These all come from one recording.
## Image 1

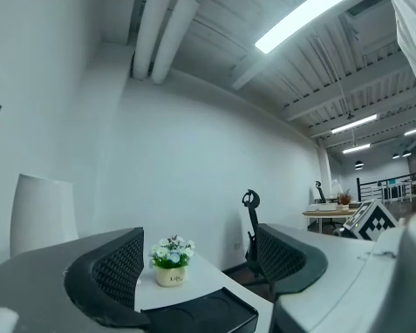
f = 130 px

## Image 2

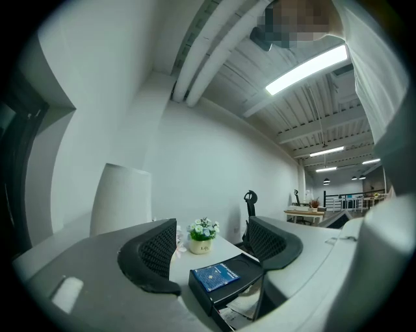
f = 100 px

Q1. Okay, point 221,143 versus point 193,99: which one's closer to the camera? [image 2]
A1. Point 193,99

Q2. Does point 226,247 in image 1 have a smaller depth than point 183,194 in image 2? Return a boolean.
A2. False

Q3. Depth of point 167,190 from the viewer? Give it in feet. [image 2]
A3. Roughly 3.7 ft

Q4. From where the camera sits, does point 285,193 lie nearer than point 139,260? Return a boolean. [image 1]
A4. False

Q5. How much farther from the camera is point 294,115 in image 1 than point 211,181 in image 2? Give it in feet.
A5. 3.3 ft

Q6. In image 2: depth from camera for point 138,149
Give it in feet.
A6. Roughly 2.7 ft

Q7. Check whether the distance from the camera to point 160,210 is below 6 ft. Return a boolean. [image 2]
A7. True

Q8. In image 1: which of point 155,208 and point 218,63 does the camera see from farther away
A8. Point 218,63

